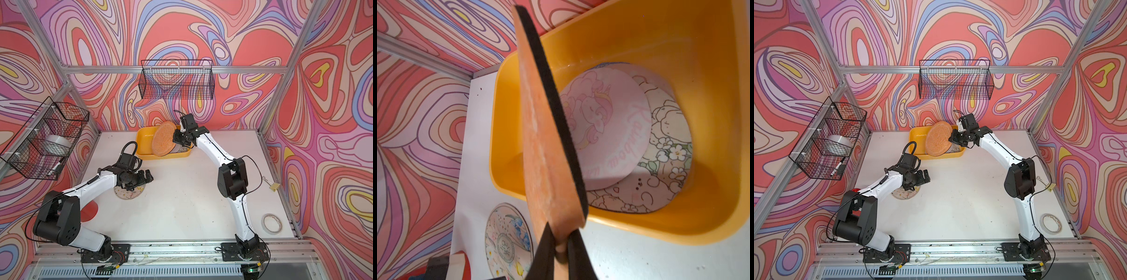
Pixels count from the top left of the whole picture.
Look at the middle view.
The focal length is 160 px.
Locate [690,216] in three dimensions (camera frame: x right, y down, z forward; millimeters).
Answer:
(121, 68, 148)

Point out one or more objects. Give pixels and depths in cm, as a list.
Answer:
- cream coaster (664, 150): 19.2 cm
- pink unicorn coaster (608, 135): 22.6 cm

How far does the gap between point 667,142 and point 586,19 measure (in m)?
0.19

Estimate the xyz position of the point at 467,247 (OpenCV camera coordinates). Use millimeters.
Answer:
(-284, 296, 468)

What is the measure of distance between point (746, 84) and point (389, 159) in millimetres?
727

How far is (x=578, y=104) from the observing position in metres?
0.26

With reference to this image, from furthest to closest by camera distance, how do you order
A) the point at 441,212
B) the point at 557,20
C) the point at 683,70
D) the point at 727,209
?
1. the point at 441,212
2. the point at 557,20
3. the point at 683,70
4. the point at 727,209

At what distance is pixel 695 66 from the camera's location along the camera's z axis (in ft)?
0.64

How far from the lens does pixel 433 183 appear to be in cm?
53.9

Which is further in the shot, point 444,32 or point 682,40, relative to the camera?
point 444,32

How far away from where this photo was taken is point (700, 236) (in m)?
0.12

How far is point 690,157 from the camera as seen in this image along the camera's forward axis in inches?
7.08

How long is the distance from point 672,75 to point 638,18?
0.280 feet

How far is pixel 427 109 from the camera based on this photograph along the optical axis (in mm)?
518

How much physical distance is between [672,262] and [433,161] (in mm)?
677

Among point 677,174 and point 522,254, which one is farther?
point 522,254

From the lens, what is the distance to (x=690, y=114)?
7.62 inches

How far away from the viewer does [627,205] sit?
0.617 feet
